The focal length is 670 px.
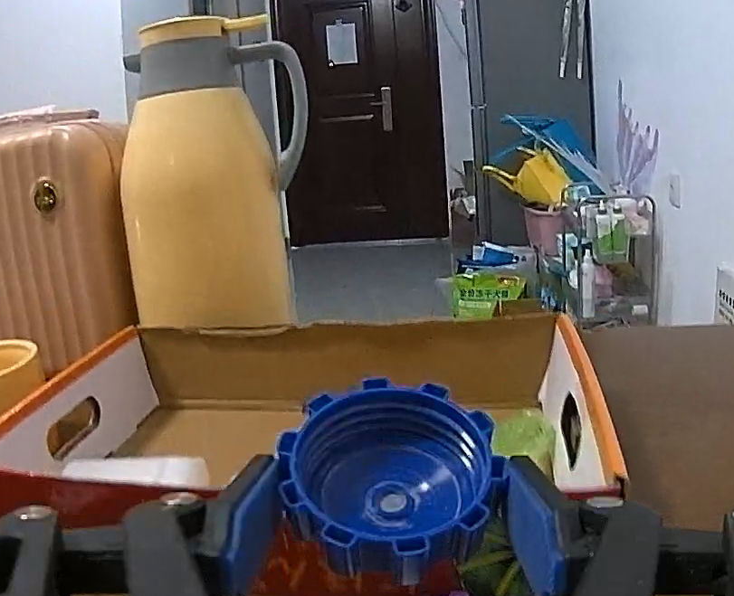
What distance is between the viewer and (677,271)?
176.5 centimetres

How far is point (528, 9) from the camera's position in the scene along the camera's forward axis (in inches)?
109.30

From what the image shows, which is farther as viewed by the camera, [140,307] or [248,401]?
[140,307]

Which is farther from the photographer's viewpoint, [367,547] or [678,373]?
[678,373]

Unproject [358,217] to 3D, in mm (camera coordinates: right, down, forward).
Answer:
(-60, -577, 4824)

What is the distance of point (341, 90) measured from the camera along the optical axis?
4.62 meters

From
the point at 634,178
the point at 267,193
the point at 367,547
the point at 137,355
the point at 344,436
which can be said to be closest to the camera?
the point at 367,547

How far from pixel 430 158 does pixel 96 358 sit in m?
4.35

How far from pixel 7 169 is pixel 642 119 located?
2012mm

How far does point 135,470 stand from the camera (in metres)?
0.33

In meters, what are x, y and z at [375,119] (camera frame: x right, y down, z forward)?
(0.052, -1.250, 4.623)

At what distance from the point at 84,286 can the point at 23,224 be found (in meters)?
0.08

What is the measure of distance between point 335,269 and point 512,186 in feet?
6.04

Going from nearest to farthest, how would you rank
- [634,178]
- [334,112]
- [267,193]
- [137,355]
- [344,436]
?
[344,436] → [137,355] → [267,193] → [634,178] → [334,112]

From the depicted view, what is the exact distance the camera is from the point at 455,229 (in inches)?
152.12

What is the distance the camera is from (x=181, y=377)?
1.685 feet

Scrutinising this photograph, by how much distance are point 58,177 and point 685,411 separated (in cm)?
52.9

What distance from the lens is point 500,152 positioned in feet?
9.51

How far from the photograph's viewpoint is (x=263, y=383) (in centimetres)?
50.4

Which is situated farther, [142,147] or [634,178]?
[634,178]

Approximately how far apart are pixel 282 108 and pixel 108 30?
224.6cm

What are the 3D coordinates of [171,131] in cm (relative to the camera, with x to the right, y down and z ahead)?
(-15.8, -13.4, 51.8)

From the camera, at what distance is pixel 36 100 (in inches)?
105.88
